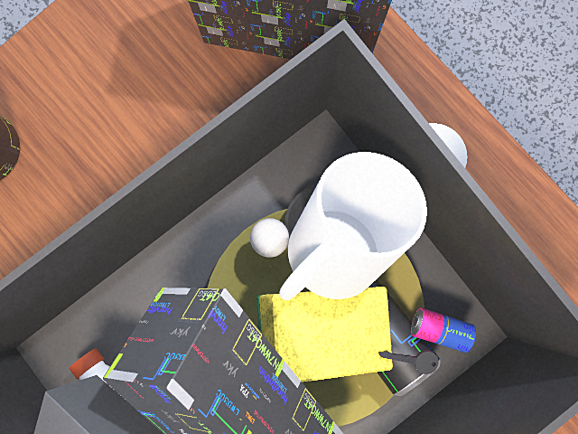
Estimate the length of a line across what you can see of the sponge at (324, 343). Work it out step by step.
Real span ≈ 6.5 cm
Opposite edges: (321, 296), (327, 378)
Span in pixels = sqrt((327 - 321)^2 + (378 - 296)^2) = 82 px
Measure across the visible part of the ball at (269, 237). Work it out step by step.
Real span ≈ 3.4 cm
Opposite edges: (269, 218), (269, 257)
Span in pixels = 257 - 218 = 39 px
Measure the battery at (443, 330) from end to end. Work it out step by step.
Real span ≈ 5.5 cm
Opposite edges: (413, 320), (474, 340)
Span in pixels = sqrt((474 - 413)^2 + (340 - 320)^2) = 64 px
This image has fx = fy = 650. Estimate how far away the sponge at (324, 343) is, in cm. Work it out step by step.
Distance = focal length * real span / span in pixels = 650 * 6.5 / 82 = 51.5 cm
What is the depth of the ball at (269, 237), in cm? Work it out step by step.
Distance = focal length * real span / span in pixels = 650 * 3.4 / 39 = 56.7 cm
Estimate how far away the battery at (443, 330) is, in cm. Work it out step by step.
Distance = focal length * real span / span in pixels = 650 * 5.5 / 64 = 55.9 cm
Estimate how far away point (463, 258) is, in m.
0.582
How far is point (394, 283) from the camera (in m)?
0.634
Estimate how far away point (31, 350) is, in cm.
64.4
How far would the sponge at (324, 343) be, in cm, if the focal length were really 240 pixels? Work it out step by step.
Distance = focal length * real span / span in pixels = 240 * 6.5 / 82 = 19.0 cm
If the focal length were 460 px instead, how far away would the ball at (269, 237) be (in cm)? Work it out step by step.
Distance = focal length * real span / span in pixels = 460 * 3.4 / 39 = 40.1 cm
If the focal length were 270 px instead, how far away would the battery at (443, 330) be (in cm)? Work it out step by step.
Distance = focal length * real span / span in pixels = 270 * 5.5 / 64 = 23.2 cm
